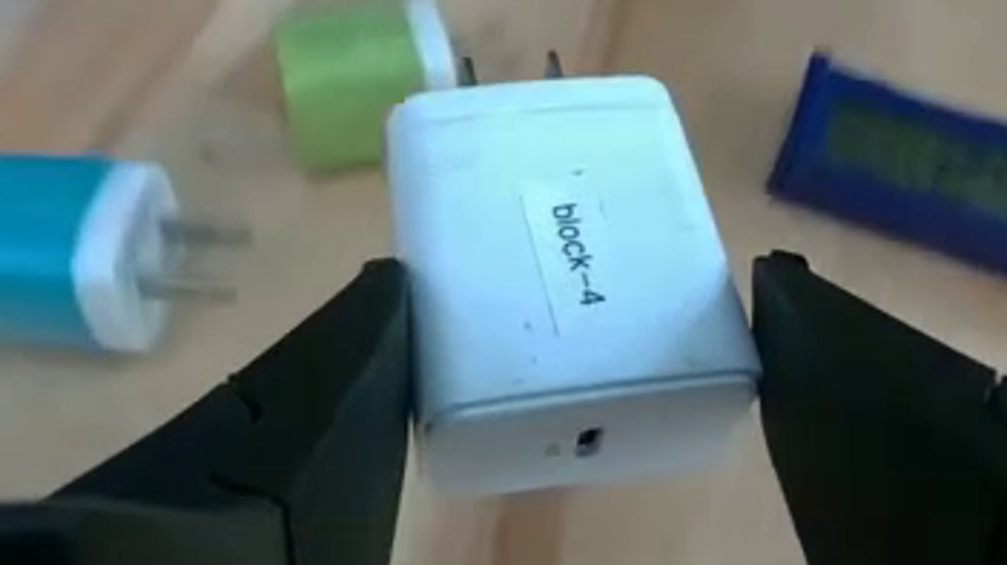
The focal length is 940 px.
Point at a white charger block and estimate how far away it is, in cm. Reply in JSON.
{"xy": [586, 348], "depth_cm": 9.8}
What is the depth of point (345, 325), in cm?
8.6
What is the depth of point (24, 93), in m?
0.213
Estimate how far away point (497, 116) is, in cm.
11.5
